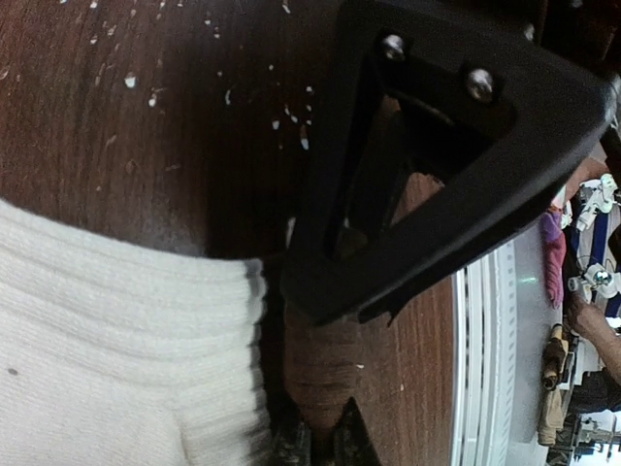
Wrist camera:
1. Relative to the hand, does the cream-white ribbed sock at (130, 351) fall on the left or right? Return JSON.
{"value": "left"}
